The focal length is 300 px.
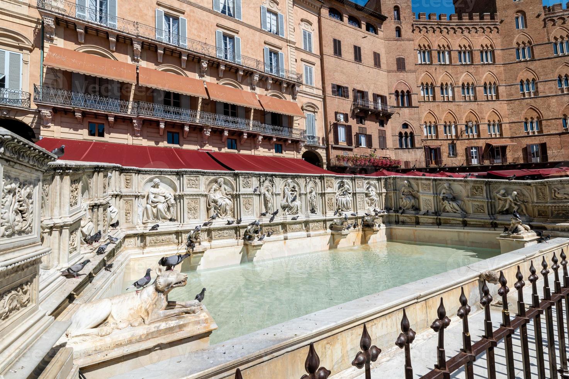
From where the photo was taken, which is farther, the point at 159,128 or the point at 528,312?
the point at 159,128

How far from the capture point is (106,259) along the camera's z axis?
563cm

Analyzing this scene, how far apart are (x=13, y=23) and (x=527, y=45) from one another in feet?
150

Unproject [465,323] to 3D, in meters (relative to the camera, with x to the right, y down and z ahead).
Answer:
(1.28, 0.95, 2.12)

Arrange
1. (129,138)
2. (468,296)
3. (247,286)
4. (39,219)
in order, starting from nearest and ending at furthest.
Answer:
1. (39,219)
2. (468,296)
3. (247,286)
4. (129,138)

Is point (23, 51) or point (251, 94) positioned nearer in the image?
point (23, 51)

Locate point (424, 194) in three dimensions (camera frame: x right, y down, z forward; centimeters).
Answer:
(582, 20, 1248)

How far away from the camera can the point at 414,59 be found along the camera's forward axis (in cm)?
3288

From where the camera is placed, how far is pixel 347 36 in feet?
91.5

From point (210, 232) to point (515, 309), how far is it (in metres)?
7.36

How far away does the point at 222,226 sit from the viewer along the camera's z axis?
9.30 m

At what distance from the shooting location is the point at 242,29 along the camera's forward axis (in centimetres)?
2080

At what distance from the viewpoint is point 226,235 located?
30.9 feet

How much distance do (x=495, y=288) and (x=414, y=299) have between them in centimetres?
256

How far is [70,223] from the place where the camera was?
4.13 m

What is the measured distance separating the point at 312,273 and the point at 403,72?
2997cm

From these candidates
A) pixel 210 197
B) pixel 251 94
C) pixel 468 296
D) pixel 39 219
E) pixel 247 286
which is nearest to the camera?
pixel 39 219

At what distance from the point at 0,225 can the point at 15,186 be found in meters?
0.34

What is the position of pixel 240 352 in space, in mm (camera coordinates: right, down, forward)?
(-389, 1424, 2629)

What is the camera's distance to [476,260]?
8.78 m

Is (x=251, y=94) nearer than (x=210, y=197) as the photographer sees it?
No

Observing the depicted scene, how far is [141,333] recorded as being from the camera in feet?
10.1

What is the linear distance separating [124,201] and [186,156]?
7692 millimetres
